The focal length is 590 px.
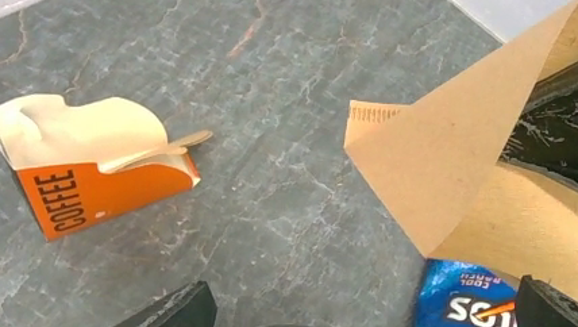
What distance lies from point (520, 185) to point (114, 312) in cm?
38.2

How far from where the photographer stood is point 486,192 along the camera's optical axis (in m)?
0.20

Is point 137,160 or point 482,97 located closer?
point 482,97

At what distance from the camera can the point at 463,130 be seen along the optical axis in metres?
0.17

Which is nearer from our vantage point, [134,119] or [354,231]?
[134,119]

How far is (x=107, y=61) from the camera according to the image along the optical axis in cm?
62.7

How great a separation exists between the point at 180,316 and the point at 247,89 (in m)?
0.52

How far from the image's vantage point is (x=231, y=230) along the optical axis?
0.54m

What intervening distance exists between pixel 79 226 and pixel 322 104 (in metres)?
0.27

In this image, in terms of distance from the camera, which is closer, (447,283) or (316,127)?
(447,283)

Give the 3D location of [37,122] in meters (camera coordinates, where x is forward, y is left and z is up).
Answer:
(0.441, 0.174, 0.027)

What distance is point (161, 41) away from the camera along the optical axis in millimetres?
652

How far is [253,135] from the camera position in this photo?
0.60m

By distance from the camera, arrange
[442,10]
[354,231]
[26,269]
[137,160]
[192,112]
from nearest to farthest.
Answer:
[137,160]
[26,269]
[354,231]
[192,112]
[442,10]

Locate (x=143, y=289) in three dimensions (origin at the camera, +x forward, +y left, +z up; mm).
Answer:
(502, 120, -107)

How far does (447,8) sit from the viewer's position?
2.460 feet

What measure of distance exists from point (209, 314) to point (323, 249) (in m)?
0.40

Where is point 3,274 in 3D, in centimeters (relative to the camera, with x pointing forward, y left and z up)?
(49.5, 22.7, -9.1)

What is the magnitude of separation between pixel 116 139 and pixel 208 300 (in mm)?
370

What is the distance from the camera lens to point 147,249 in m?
0.52

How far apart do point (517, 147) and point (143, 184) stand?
0.36 m

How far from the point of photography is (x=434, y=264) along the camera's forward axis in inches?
20.87

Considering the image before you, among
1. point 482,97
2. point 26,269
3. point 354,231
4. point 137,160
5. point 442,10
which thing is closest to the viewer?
point 482,97
